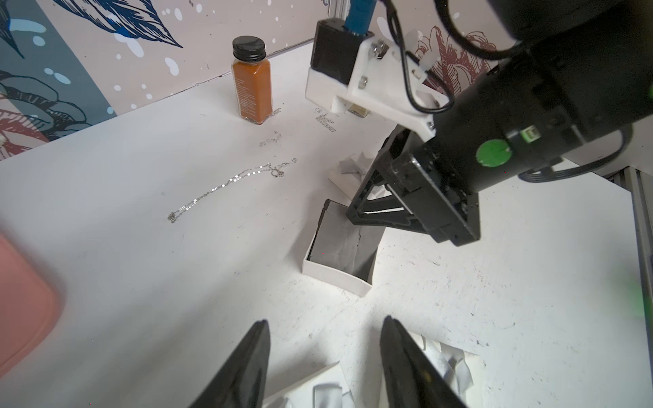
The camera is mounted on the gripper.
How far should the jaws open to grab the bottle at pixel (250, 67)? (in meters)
0.051m
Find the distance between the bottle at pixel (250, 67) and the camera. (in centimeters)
31.2cm
